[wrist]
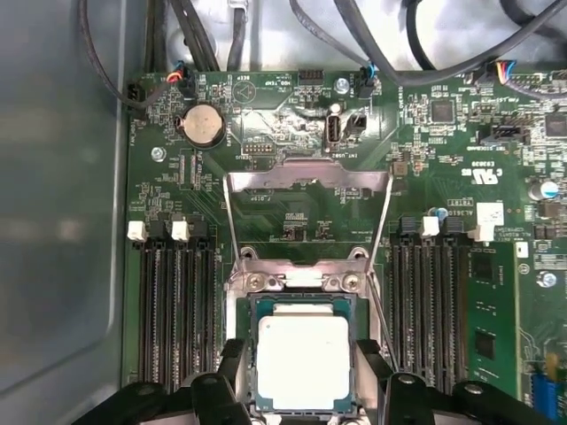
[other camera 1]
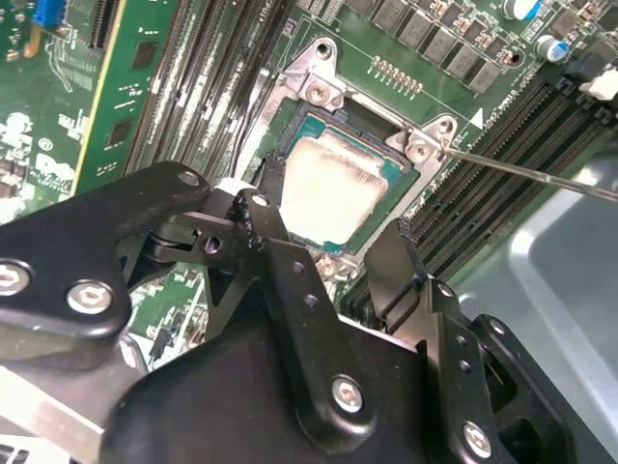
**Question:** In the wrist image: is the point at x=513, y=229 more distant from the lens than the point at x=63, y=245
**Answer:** yes

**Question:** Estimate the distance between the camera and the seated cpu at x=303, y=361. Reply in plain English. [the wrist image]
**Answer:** The scene depth at the seated cpu at x=303, y=361 is 16.4 centimetres.

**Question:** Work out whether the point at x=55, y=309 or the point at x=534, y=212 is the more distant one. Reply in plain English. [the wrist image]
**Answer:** Ranking the point at x=55, y=309 and the point at x=534, y=212 by depth, the farther comes out as the point at x=534, y=212.

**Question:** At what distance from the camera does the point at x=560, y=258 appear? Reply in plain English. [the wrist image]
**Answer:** Seen from the camera, the point at x=560, y=258 lies at a depth of 17.3 centimetres.

